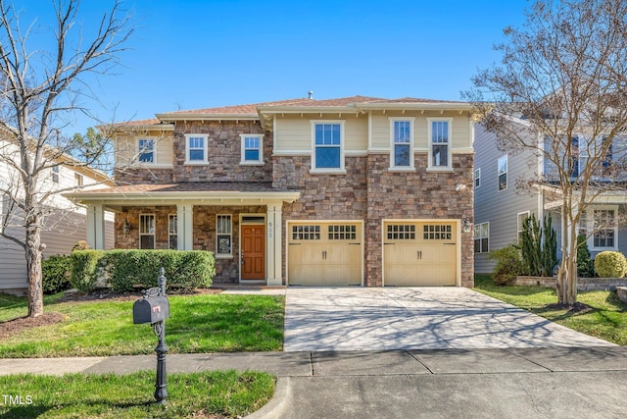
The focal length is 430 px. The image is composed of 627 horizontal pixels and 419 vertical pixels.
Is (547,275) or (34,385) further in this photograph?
(547,275)

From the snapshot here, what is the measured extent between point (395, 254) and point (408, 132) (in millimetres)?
4059

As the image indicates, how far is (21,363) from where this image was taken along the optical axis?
6.18 metres

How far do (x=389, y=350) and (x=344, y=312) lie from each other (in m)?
3.09

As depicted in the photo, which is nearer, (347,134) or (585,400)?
(585,400)

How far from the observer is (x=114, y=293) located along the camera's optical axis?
38.9ft

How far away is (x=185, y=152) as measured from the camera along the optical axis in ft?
51.5

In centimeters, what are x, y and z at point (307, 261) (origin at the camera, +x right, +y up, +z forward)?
(-21, -175, 1447)

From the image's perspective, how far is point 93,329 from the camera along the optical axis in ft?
26.0

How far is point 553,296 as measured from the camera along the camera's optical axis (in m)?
12.1

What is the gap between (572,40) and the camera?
9422 millimetres

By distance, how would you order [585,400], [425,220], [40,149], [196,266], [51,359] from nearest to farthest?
[585,400] → [51,359] → [40,149] → [196,266] → [425,220]

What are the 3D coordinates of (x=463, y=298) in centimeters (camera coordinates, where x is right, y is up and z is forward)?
(416, -247, 1188)

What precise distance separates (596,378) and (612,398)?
688 millimetres

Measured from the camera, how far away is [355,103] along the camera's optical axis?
13.9 m

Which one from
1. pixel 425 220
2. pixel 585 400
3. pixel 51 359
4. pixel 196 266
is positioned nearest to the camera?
pixel 585 400

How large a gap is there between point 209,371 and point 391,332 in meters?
3.78

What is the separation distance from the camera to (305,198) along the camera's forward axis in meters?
14.3

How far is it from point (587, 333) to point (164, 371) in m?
7.65

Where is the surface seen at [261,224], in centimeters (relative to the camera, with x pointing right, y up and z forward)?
(-185, -52, 1520)

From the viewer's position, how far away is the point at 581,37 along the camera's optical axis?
9359mm

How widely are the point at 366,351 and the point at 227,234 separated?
372 inches
